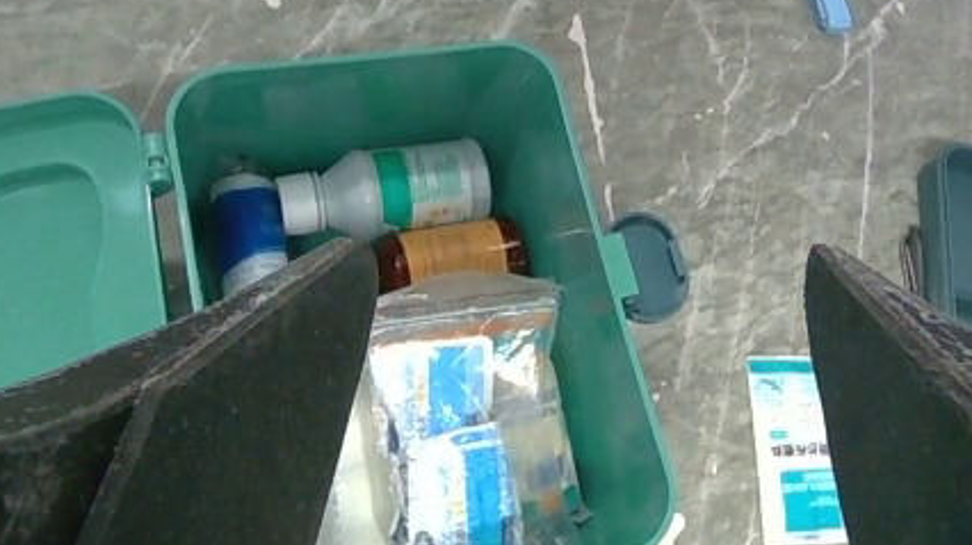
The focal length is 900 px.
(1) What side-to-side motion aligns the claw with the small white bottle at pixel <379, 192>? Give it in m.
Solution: 0.119 to the left
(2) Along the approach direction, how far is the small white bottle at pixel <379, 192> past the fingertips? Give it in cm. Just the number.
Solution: 17.7
